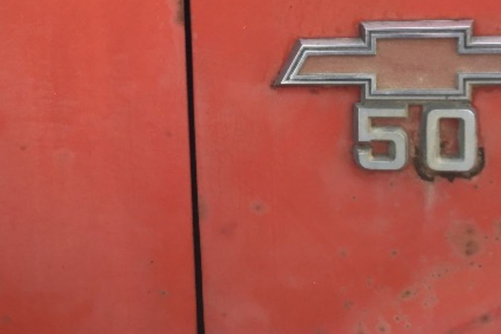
Operator: If I'm looking through this camera, how far away is the point at (x=266, y=257), in millimetres?
Robot: Estimated at 665 millimeters.
Operator: If I'm looking through this camera, how far away is the chrome '50' badge located at (x=418, y=87), in millimetres?
Robot: Estimated at 635 millimeters.
Operator: If I'm looking through this camera, how far away is the number 50 located at (x=426, y=139), in millimetres?
Robot: Estimated at 642 millimeters.
Operator: If I'm looking through this camera, how far away is the point at (x=9, y=44), in millimetres?
Robot: Estimated at 661 millimeters.
Operator: If I'm looking through this camera, how far away is the point at (x=190, y=67), in millimetres?
Robot: Estimated at 651 millimeters.
Operator: If I'm looking through this camera, how far away is the point at (x=449, y=216), in millimetres?
Robot: Estimated at 649 millimeters.
